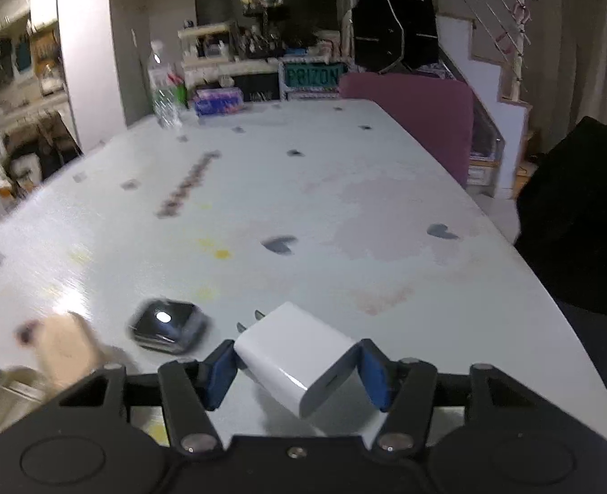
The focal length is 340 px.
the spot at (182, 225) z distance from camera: 13 inches.
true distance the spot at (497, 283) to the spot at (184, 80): 85 inches.
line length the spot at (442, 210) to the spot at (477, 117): 73 inches.
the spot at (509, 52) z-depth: 59 inches.
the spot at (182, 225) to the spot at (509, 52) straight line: 85 inches.
